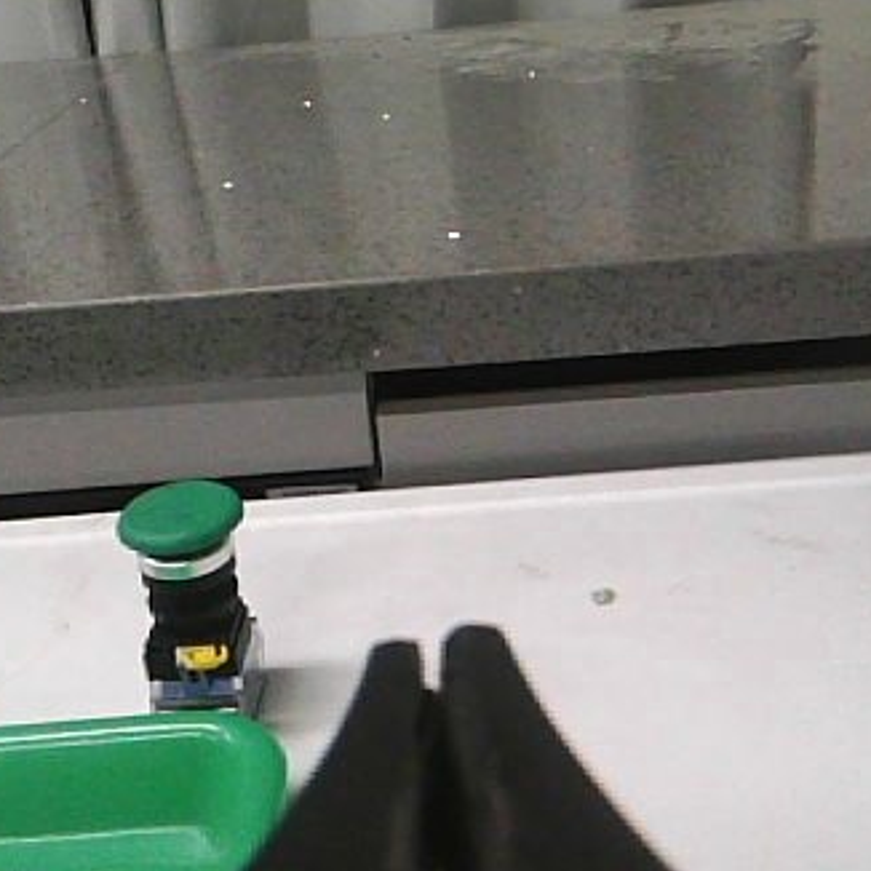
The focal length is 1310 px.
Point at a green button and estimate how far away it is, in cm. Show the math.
Position in the image: (180, 522)
Opposite edges: (118, 520), (239, 520)
Apparent size = 239 - 118 = 121 px
Physical size ≈ 3.6 cm
Depth = focal length · physical size / apparent size = 1310 · 3.6 / 121 = 39.0 cm
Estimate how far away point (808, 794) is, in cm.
37.6
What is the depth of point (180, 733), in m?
0.384
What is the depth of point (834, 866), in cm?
35.2
